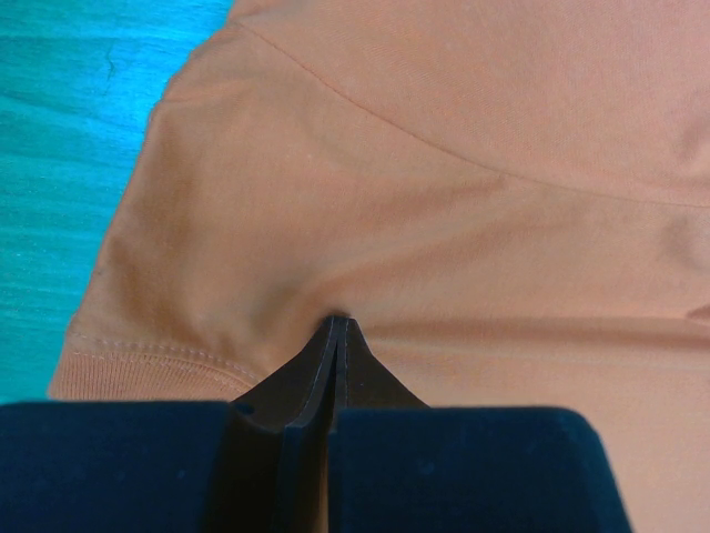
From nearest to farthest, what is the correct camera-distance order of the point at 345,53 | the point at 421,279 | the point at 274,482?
the point at 274,482, the point at 345,53, the point at 421,279

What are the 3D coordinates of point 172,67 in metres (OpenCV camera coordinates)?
(-0.051, -0.056, 0.119)

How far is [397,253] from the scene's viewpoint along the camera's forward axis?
13.6 centimetres

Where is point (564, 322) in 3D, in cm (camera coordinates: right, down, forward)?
(7.1, 1.8, 15.0)

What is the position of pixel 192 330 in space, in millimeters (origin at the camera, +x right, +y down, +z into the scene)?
(-55, 19, 143)

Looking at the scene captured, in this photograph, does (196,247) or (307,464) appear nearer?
(307,464)

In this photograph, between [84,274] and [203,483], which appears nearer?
[203,483]

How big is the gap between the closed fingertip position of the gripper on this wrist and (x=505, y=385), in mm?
66

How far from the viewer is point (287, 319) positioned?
145 millimetres

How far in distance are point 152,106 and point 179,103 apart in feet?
0.033

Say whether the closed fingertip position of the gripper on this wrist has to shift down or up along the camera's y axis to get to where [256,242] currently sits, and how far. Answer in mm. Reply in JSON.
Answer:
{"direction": "up", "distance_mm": 28}

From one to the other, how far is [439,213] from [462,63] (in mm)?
42

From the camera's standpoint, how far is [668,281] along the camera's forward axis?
14.5cm

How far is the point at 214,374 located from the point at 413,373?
6.9 centimetres

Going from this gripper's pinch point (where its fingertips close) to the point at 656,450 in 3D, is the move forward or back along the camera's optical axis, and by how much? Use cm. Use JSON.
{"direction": "forward", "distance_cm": 2.8}

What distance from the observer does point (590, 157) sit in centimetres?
13.0

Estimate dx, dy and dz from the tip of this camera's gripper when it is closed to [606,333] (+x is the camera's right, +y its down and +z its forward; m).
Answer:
(0.094, 0.003, 0.004)

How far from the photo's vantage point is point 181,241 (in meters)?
0.133

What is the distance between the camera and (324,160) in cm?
12.6

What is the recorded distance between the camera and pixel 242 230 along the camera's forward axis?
0.432 feet

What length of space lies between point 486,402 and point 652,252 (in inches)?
3.01

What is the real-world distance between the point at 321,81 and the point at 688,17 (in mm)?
101

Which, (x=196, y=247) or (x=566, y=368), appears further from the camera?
(x=566, y=368)

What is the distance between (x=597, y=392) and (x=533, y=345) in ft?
0.120

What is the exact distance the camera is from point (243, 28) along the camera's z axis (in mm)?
114

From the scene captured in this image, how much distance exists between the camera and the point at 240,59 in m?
0.116

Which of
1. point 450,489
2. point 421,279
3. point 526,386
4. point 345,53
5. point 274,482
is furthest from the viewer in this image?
point 526,386
